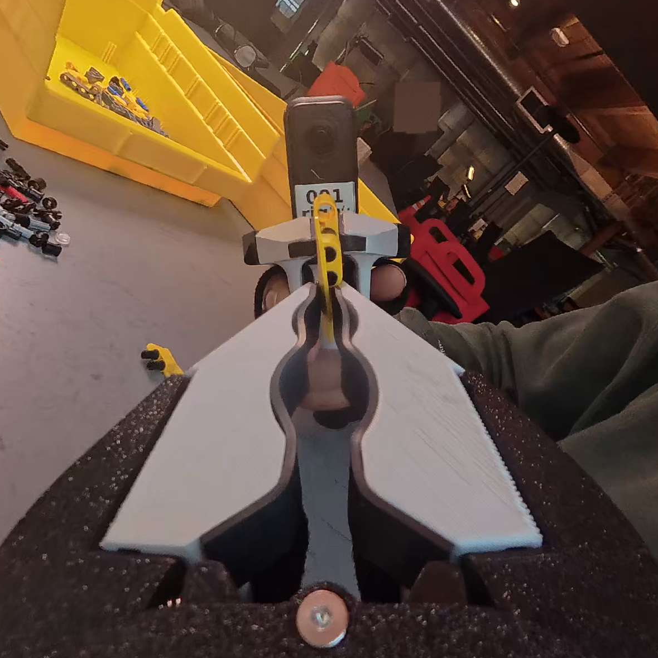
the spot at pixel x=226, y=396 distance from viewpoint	4 inches
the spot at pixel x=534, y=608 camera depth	2 inches
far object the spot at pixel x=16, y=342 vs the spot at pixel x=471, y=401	the spot at pixel x=16, y=342
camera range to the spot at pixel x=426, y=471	3 inches
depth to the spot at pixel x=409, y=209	181 inches
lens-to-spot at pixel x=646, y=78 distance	133 inches
